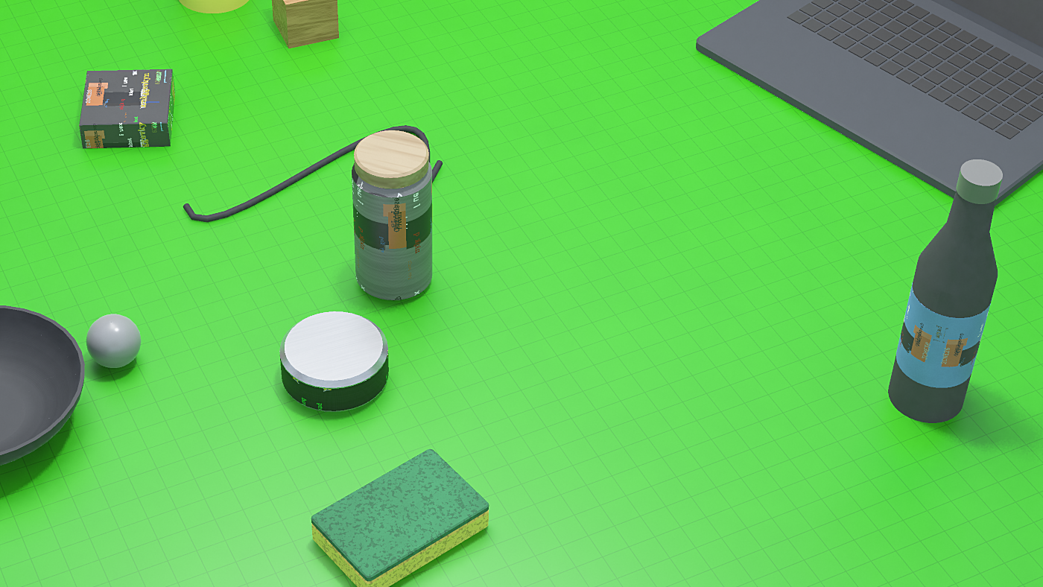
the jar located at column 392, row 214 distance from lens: 1.5 m
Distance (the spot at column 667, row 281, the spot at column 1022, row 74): 0.5 m
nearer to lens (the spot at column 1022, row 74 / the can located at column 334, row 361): The can located at column 334, row 361
